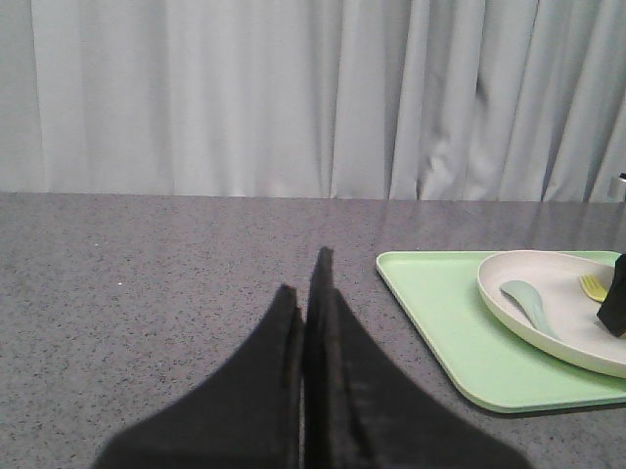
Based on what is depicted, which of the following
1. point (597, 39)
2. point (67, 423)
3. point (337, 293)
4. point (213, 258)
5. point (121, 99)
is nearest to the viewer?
point (337, 293)

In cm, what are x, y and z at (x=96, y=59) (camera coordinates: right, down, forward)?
(-30.3, -21.5, 67.5)

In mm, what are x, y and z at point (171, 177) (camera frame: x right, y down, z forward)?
(-226, -56, 764)

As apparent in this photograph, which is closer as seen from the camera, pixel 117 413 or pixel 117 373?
pixel 117 413

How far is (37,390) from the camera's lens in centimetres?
36.0

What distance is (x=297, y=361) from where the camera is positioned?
100 mm

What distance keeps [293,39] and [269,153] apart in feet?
0.588

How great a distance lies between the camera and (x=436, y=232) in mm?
727

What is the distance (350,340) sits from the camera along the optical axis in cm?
9.1

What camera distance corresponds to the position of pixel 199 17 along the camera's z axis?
684mm

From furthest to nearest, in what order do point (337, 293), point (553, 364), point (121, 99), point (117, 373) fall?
1. point (121, 99)
2. point (553, 364)
3. point (117, 373)
4. point (337, 293)

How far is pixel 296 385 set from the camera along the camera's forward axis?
9.1cm

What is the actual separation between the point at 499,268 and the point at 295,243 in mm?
255

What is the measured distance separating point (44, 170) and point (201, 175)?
0.226 metres

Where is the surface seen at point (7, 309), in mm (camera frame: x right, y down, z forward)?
(-285, 90, 449)

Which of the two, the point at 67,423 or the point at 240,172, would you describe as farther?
the point at 240,172

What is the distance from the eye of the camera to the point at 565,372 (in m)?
0.431

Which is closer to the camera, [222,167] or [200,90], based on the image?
[200,90]

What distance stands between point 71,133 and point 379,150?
1.558 feet

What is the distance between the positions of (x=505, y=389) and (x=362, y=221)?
1.229ft

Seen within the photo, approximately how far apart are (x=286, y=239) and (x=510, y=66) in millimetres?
486

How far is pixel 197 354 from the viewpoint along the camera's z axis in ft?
1.354

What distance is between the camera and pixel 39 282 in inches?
19.55
